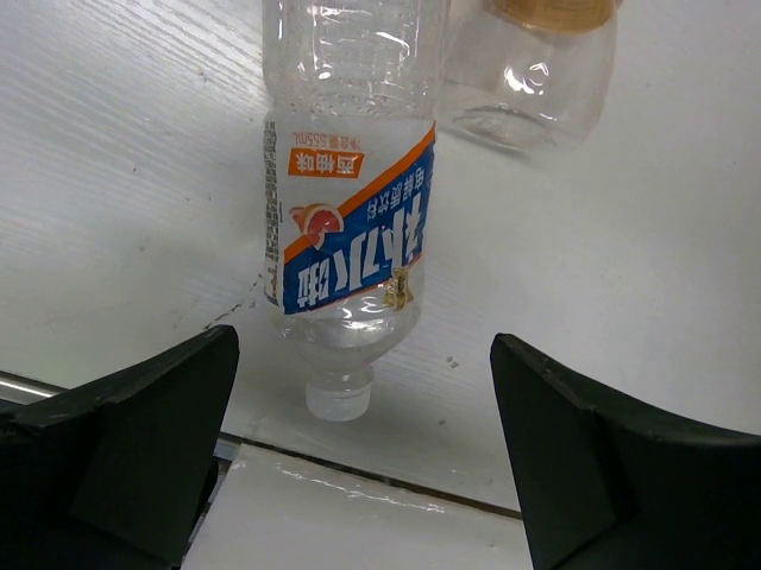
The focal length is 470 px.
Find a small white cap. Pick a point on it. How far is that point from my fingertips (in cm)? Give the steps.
Where the fingertips would meet: at (361, 341), depth ~ 14.9 cm
Small white cap: at (347, 404), depth ~ 20.6 cm
Forward = object depth - fingertip depth = 20.6 - 14.9 = 5.7 cm
Right of the fingertips ~ -0.8 cm
Down from the fingertips ~ 3.4 cm
Straight-line distance = sqrt(forward**2 + right**2 + down**2) = sqrt(5.7**2 + (-0.8)**2 + 3.4**2) = 6.7 cm
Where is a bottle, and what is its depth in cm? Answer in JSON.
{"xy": [352, 65], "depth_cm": 15.4}
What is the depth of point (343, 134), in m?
0.15
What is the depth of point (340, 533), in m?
0.28
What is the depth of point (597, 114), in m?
0.24
